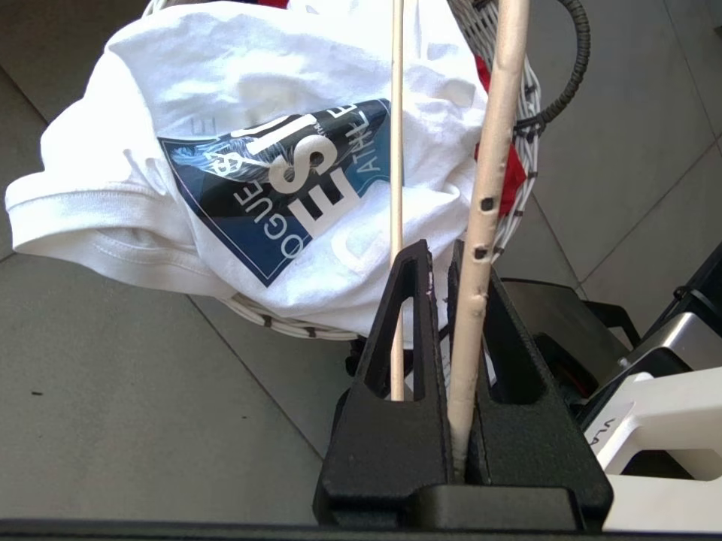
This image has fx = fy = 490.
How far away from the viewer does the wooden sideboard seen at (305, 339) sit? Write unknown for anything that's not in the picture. unknown
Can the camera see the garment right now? yes
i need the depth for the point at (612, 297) about 1012 mm
